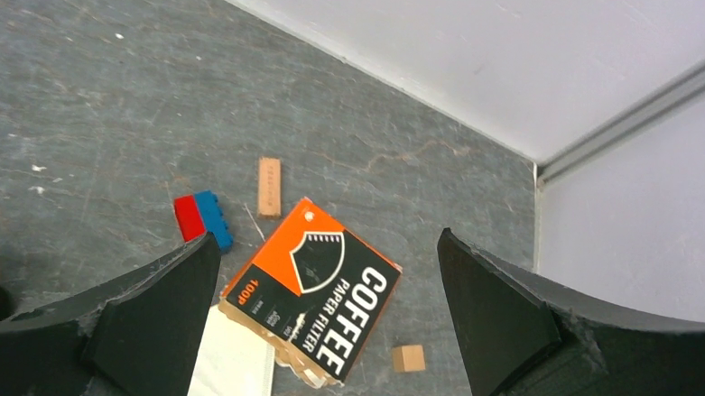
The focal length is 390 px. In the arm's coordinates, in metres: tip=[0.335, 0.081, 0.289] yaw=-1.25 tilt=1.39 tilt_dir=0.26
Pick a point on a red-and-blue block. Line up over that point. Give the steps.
Red-and-blue block: at (197, 209)
Going straight down, the gripper lands at: (240, 339)
Offset right in the picture ≈ -0.059 m
Offset up in the picture ≈ 0.120 m
Picture right, in the arm's axes = (cos(yaw), sin(yaw)) = (cos(-1.25), sin(-1.25)) = (0.315, -0.949)
Picture up, in the arm's axes = (-sin(yaw), cos(yaw)) = (0.949, 0.315)
Move = offset right × picture right + offset up × picture up = -0.059 × (0.315, -0.949) + 0.120 × (0.949, 0.315) = (0.095, 0.094) m
Target = tip + move = (0.335, 0.081) + (0.095, 0.094) = (0.430, 0.175) m
Length of the move = √(0.095² + 0.094²) = 0.134 m
Lined up before moving (within 0.02 m)? 0.134 ≥ 0.02, so no
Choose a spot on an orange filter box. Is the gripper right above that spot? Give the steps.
Orange filter box: at (309, 292)
Going straight down, the gripper lands at: (240, 339)
Offset right in the picture ≈ 0.055 m
Offset up in the picture ≈ 0.040 m
Picture right, in the arm's axes = (cos(yaw), sin(yaw)) = (cos(-1.25), sin(-1.25)) = (0.315, -0.949)
Picture up, in the arm's axes = (-sin(yaw), cos(yaw)) = (0.949, 0.315)
Move = offset right × picture right + offset up × picture up = 0.055 × (0.315, -0.949) + 0.040 × (0.949, 0.315) = (0.055, -0.040) m
Target = tip + move = (0.335, 0.081) + (0.055, -0.040) = (0.390, 0.041) m
Length of the move = √(0.055² + (-0.040)²) = 0.068 m
Lined up (within 0.02 m)? 0.068 ≥ 0.02, so no
